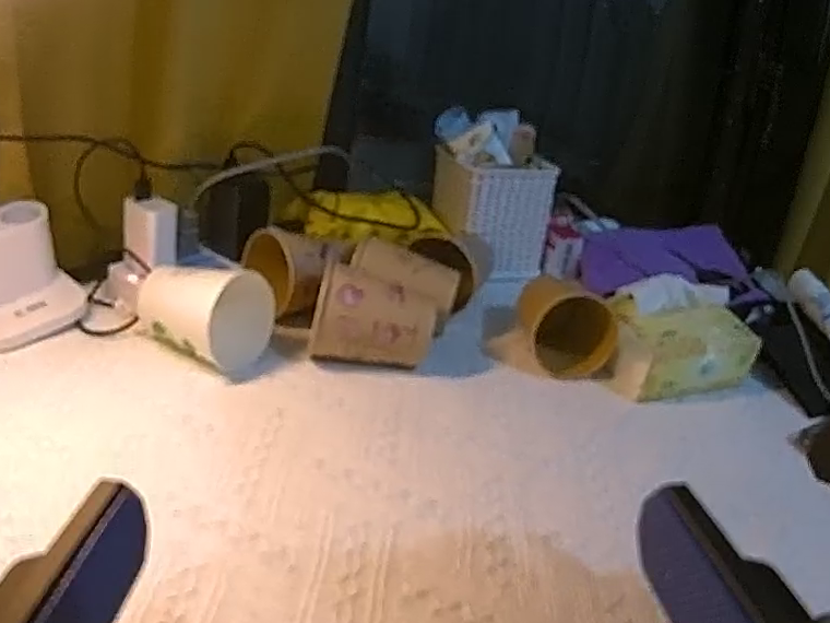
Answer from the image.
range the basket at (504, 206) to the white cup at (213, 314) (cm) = 32.1
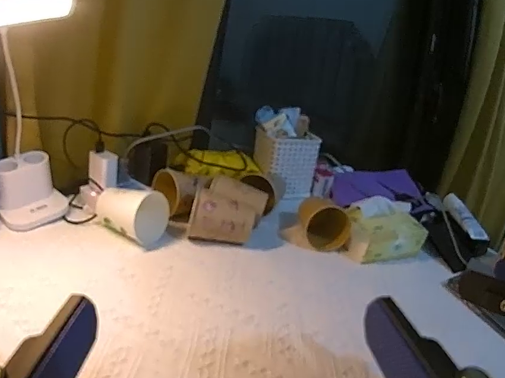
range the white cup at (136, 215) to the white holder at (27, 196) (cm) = 18.6
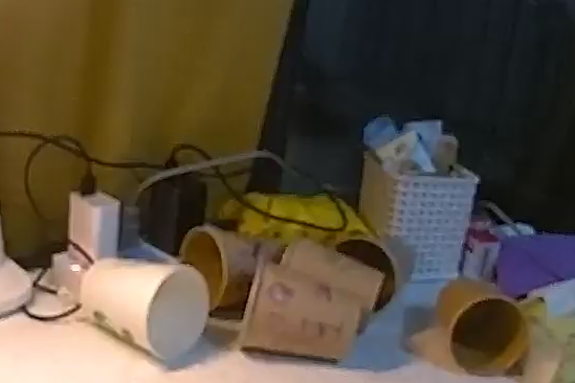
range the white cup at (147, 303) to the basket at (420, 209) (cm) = 31.8
